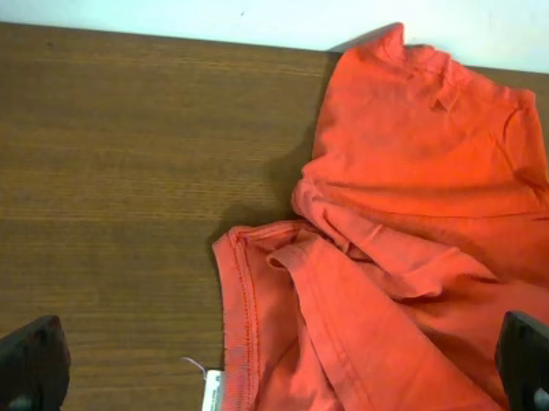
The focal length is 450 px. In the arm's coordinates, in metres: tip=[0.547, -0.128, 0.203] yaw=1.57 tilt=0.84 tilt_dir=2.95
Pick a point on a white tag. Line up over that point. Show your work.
White tag: pixel (212, 396)
Going straight down, the gripper lands at: (217, 345)
Error right in the picture: about -0.001 m
Error up in the picture: about -0.030 m
Picture right, in the arm's axes = (cos(yaw), sin(yaw)) = (cos(1.57), sin(1.57)) = (0.001, 1.000)
Picture up, in the arm's axes = (-sin(yaw), cos(yaw)) = (-1.000, 0.001)
Move = error right * picture right + error up * picture up = -0.001 * (0.001, 1.000) + (-0.030) * (-1.000, 0.001) = (0.030, -0.001) m
New position = tip + move = (0.547, -0.128) + (0.030, -0.001) = (0.577, -0.129) m
Length of the move = sqrt(0.030^2 + (-0.001)^2) = 0.030 m
Lined up before moving (within 0.02 m)? 0.030 >= 0.02, so no
